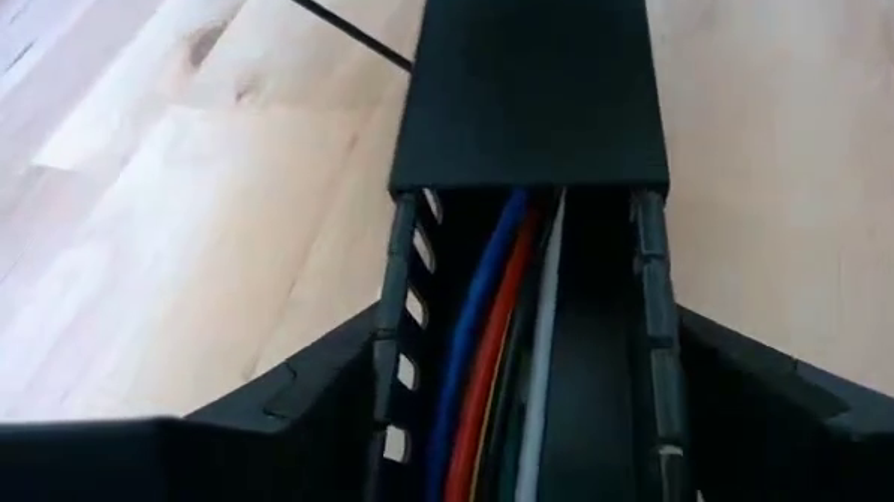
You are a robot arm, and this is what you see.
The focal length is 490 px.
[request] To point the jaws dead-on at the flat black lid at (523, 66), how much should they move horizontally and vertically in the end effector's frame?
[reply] left: 0.1 in, up: 2.1 in
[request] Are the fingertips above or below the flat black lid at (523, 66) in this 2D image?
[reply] below
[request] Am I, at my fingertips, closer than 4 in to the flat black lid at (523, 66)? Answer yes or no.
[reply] yes
